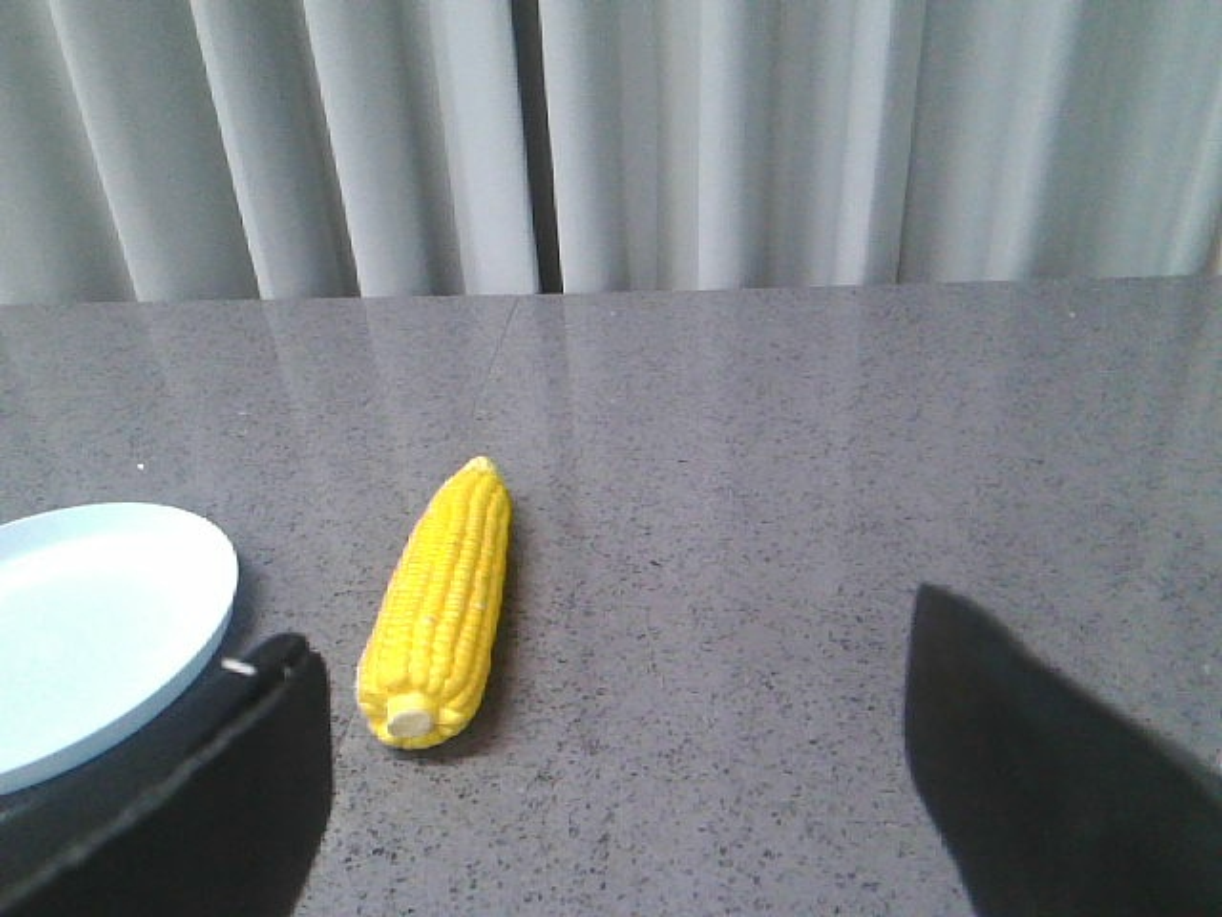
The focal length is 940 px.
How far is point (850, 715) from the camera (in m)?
0.377
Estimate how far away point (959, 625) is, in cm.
10.7
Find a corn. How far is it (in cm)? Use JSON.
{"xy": [442, 602], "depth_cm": 38.1}
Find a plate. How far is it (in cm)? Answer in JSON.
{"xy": [105, 619], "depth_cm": 44.6}
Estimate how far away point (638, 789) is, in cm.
35.1
